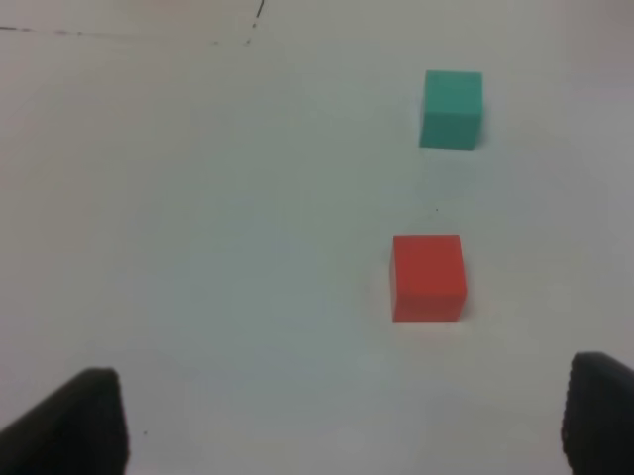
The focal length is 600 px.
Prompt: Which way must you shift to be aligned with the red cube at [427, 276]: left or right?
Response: Right

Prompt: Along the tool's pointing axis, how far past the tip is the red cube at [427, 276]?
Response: About 219mm

